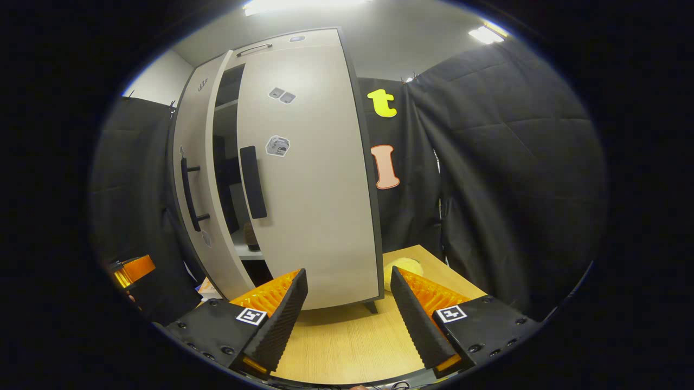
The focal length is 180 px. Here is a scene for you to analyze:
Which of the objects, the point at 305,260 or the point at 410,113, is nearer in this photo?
the point at 305,260

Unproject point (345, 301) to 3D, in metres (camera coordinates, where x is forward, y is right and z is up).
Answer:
(0.389, -0.006, -0.313)

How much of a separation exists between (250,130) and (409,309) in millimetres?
364

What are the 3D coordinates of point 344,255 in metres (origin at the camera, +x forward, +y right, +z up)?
(0.360, -0.008, -0.140)

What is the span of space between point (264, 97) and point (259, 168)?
0.167 metres

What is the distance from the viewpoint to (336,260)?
0.357m

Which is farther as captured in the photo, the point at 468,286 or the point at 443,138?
the point at 443,138

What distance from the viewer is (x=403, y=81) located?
41.37 inches

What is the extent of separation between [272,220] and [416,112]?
1.245 meters

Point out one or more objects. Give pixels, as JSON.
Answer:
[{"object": "wooden table", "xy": [347, 346]}, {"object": "pale grey shoe cabinet", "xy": [320, 49]}]

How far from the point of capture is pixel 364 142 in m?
0.329

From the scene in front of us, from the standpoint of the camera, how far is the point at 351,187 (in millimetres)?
338

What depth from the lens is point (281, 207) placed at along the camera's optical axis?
12.08 inches

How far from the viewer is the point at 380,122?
1032 mm

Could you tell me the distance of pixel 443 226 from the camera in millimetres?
997

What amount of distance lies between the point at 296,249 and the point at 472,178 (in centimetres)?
89.8

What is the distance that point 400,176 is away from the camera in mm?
1109

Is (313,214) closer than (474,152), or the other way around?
(313,214)
